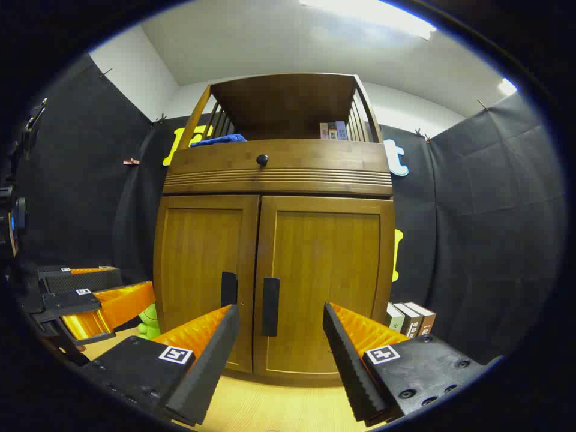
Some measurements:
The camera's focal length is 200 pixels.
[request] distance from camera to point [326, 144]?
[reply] Roughly 0.415 m.
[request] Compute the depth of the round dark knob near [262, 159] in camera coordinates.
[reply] Roughly 0.397 m.
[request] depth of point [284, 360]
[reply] Roughly 0.322 m.
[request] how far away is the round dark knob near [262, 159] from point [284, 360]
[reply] Roughly 0.523 m.
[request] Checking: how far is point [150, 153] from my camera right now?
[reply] Roughly 0.882 m.
